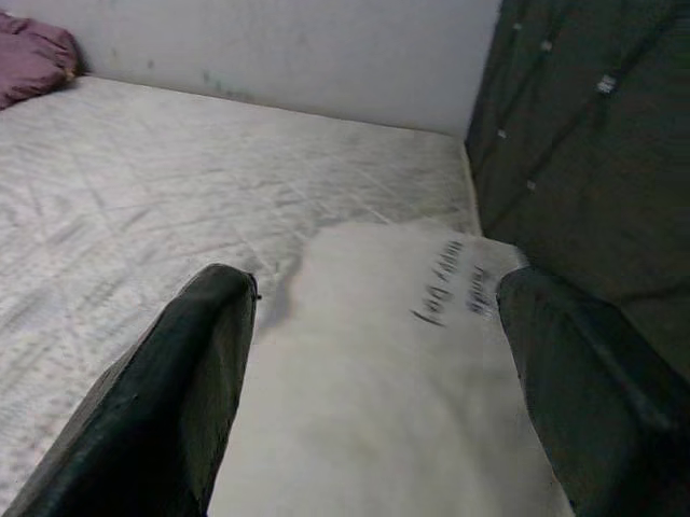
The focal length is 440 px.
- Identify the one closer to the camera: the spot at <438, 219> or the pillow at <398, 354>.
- Pretty sure it's the pillow at <398, 354>.
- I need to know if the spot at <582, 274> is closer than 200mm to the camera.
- no
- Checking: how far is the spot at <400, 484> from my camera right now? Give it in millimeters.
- Looks like 285mm.
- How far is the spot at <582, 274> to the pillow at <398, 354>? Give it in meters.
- roughly 0.208m
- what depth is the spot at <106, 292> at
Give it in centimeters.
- Estimated at 62.9cm.
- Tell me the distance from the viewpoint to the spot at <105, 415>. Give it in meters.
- It's roughly 0.057m from the lens.
